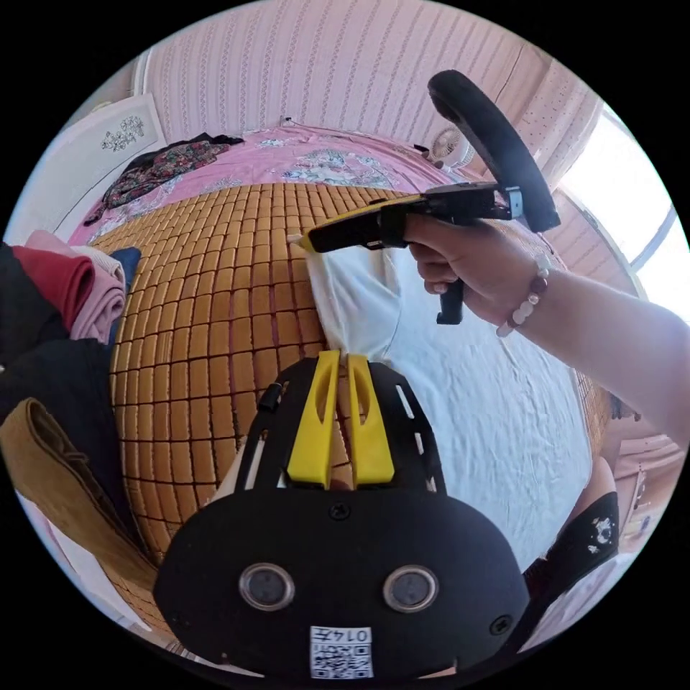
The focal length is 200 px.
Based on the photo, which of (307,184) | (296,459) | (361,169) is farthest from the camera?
(361,169)

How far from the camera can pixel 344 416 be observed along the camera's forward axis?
183mm

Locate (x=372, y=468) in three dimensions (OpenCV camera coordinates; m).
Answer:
(0.008, 0.039, 0.062)

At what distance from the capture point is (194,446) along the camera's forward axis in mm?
143

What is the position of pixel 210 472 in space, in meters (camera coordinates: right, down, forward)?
(-0.123, 0.107, 0.137)

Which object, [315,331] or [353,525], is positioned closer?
[353,525]

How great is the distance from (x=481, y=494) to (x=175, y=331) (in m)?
0.396

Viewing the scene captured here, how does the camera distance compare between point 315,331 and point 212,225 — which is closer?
point 315,331

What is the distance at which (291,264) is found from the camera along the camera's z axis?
0.788ft

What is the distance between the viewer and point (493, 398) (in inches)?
8.73

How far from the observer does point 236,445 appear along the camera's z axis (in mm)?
154

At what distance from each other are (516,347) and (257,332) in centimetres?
38.6

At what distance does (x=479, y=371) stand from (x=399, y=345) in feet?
0.401

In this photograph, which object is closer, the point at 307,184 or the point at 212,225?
the point at 212,225

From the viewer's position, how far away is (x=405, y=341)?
0.227 metres

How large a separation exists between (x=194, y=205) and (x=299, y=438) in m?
0.498

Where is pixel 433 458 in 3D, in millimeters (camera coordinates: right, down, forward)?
(32, 39, 65)

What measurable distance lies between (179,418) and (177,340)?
0.280 ft

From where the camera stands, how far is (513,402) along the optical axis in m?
0.226

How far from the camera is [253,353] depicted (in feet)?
0.623

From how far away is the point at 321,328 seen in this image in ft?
0.699

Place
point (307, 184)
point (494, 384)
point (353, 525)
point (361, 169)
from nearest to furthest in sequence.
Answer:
point (353, 525) → point (494, 384) → point (307, 184) → point (361, 169)

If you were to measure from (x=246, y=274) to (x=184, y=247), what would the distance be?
0.468 feet
